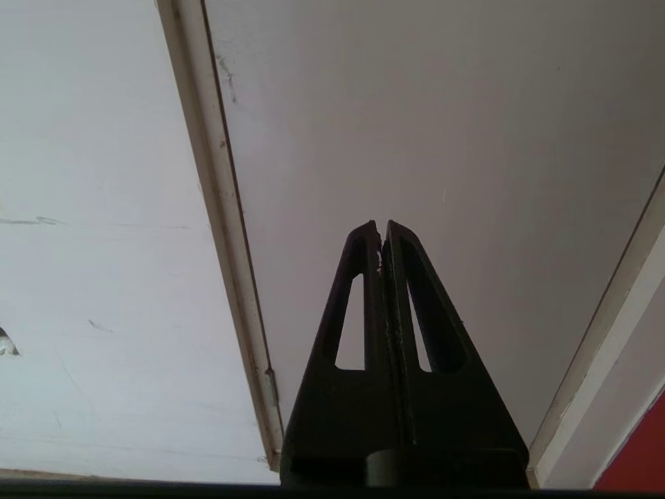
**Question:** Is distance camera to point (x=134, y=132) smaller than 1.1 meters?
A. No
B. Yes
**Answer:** B

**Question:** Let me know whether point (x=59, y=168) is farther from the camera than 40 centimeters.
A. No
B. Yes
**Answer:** B

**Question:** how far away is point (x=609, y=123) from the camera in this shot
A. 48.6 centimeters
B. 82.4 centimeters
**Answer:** A

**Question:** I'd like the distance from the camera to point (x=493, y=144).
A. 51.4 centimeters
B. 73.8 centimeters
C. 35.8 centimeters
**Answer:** A

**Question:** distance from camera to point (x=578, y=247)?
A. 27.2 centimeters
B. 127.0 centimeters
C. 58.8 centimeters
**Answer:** C

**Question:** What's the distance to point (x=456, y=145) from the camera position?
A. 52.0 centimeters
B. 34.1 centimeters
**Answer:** A

